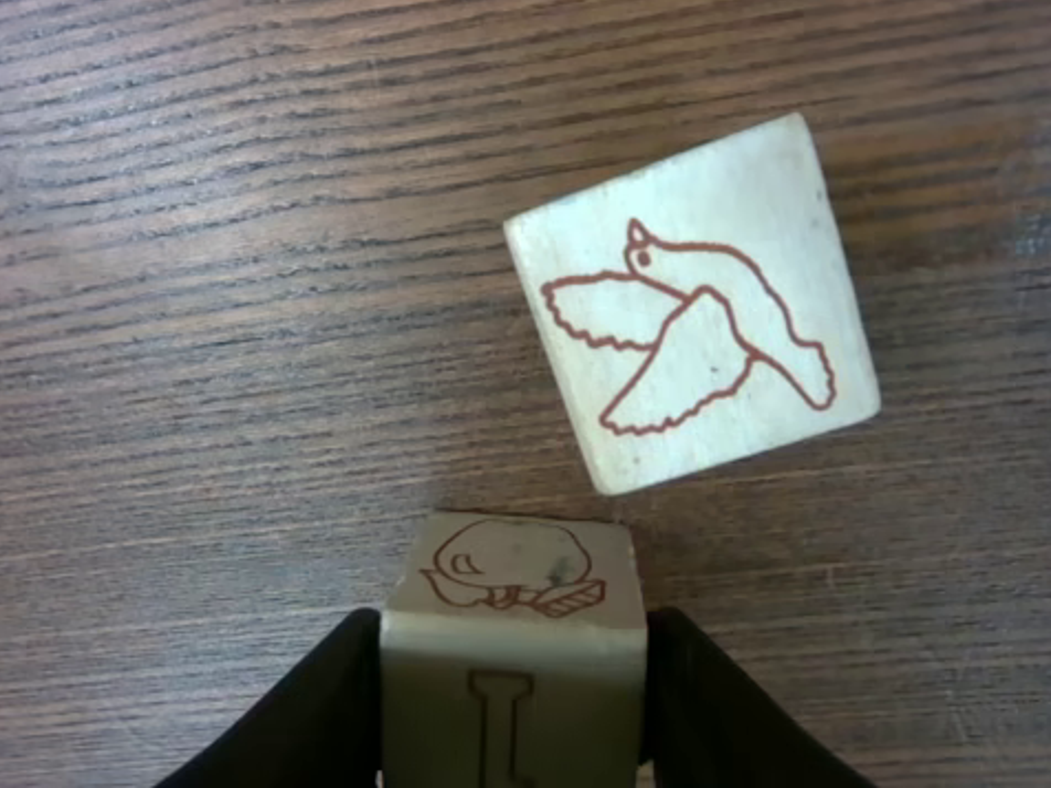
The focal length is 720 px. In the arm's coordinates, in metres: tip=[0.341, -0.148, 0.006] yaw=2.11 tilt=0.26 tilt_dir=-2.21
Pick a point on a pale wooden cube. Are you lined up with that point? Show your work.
Pale wooden cube: pixel (681, 265)
Going straight down, the gripper lands at: (514, 646)
Gap right in the image ~ 0.017 m
Gap up in the image ~ 0.050 m
Image right, in the arm's axes = (cos(yaw), sin(yaw)) = (cos(2.11), sin(2.11)) = (-0.513, 0.858)
Image up, in the arm's axes = (-sin(yaw), cos(yaw)) = (-0.858, -0.513)
Move = gap right * image right + gap up * image up = 0.017 * (-0.513, 0.858) + 0.050 * (-0.858, -0.513) = (-0.052, -0.011) m
New position = tip + move = (0.341, -0.148) + (-0.052, -0.011) = (0.289, -0.159) m
Distance to move = sqrt((-0.052)**2 + (-0.011)**2) = 0.053 m
Lined up (within 0.02 m)? 0.053 >= 0.02, so no
